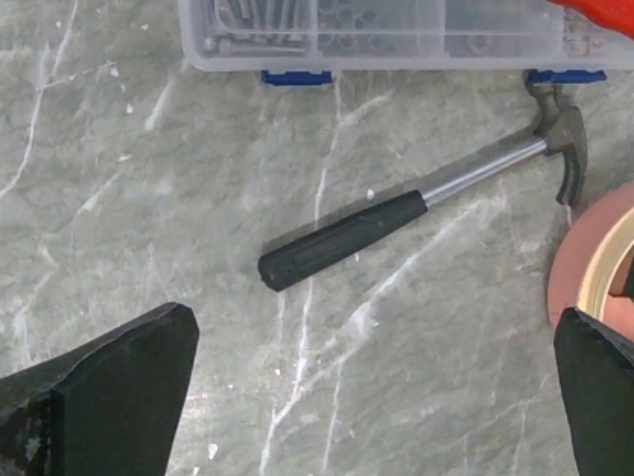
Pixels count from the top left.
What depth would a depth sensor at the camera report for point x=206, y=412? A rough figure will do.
32cm.
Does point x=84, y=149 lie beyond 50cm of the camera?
No.
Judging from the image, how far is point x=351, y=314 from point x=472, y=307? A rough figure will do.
6cm.
